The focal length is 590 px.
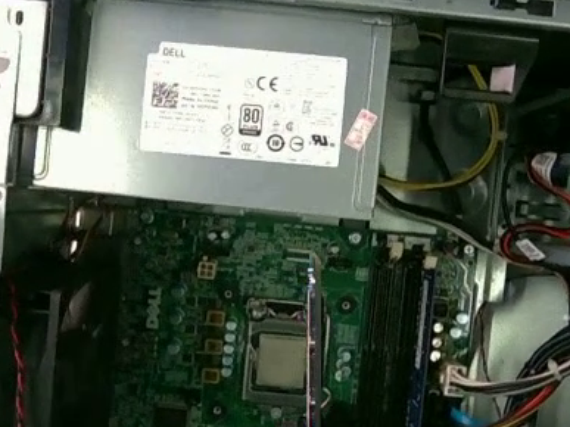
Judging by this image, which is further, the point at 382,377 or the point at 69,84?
the point at 382,377

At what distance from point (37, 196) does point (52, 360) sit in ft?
0.23

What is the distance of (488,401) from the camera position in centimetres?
36.0

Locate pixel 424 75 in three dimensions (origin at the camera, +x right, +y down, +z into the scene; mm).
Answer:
(90, -89, 378)

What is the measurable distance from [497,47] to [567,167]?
4.60 inches

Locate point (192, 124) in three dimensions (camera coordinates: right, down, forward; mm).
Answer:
(-36, -34, 226)

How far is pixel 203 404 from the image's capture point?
1.216 ft

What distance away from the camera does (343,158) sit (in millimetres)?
227

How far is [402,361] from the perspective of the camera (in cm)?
36.4

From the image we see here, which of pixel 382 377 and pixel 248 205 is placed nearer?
pixel 248 205

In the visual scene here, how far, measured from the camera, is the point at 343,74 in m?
0.23

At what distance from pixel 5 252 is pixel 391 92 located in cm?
25.5

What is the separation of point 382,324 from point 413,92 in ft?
0.49

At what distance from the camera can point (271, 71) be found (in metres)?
0.23

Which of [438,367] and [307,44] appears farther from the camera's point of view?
[438,367]

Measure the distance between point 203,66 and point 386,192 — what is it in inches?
6.73

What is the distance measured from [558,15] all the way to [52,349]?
0.23 metres

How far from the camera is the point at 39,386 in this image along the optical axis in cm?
22.6

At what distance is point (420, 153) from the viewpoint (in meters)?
0.38

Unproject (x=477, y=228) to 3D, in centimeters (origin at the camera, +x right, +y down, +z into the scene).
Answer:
(12.5, 1.0, 37.9)

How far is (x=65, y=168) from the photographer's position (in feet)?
0.74
